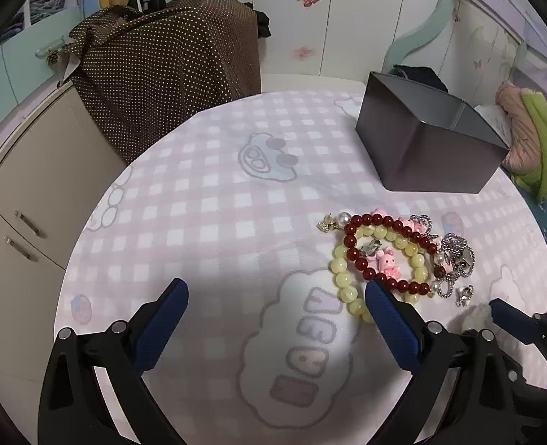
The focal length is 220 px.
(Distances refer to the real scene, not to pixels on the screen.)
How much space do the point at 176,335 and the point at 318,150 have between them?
0.591ft

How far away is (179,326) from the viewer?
108 millimetres

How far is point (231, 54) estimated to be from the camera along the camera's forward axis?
19.52 inches

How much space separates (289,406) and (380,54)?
147.2 centimetres

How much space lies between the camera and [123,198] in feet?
0.522

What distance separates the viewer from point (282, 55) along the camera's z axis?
3.215 feet

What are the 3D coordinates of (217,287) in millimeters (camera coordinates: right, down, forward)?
(-33, 38, 123)

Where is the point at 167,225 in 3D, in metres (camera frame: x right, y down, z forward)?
(-0.076, 0.002, 0.145)

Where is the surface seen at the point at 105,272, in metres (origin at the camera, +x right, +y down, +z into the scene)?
(-0.121, 0.036, 0.123)

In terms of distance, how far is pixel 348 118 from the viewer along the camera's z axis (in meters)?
0.224

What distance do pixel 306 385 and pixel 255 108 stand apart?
25.8 centimetres

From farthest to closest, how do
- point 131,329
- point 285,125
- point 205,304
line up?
point 285,125 → point 205,304 → point 131,329

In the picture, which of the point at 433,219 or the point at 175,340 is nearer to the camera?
the point at 175,340

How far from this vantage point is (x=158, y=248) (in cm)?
13.5

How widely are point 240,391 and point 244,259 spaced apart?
7.8 cm

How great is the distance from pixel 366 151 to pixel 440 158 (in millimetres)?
75

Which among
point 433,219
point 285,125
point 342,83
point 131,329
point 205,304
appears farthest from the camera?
point 342,83

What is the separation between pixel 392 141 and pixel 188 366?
7.99 inches

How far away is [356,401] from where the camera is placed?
0.084 m

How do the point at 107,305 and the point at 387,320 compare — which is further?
the point at 107,305

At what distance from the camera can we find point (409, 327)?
0.066 metres

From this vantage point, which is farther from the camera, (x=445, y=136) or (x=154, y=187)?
(x=154, y=187)

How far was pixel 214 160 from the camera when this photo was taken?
0.595 ft
